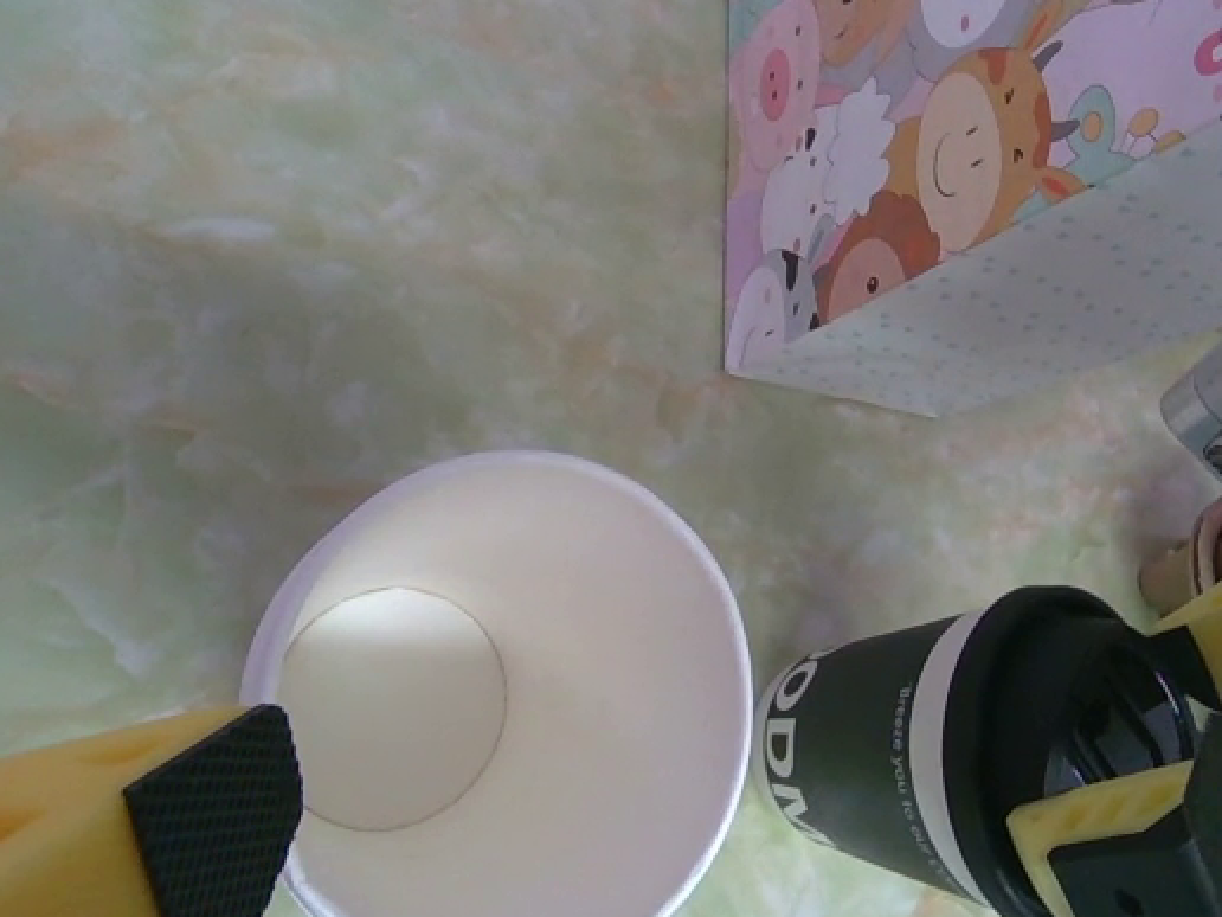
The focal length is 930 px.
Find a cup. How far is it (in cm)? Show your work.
Location: (905, 740)
Edges: (883, 866), (1069, 588)
Size in pixels = √((1069 - 883)² + (866 - 588)²) = 334 px
Actual size ≈ 9.6 cm
Depth = focal length × actual size / size in pixels = 930 × 9.6 / 334 = 26.7 cm
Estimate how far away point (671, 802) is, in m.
0.181
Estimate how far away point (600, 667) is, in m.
0.216
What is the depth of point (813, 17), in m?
0.340
